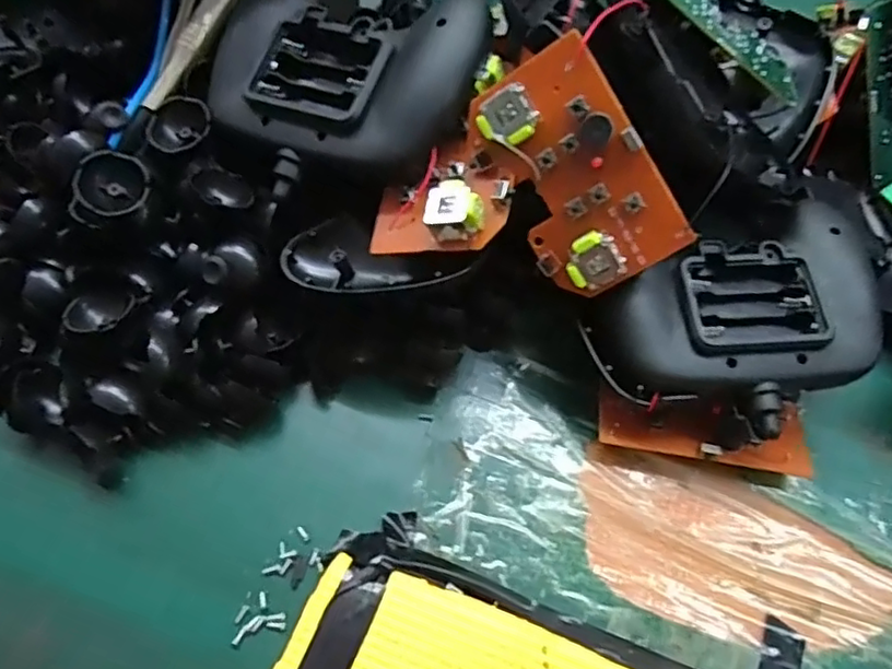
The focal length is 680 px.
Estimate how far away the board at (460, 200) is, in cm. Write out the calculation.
Opposite edges: (376, 216), (510, 209)
True size ~ 5.3 cm
Size in pixels = sqrt((510 - 376)**2 + (216 - 209)**2) = 134 px
Distance from the camera = focal length * true size / size in pixels = 680 * 5.3 / 134 = 26.9 cm
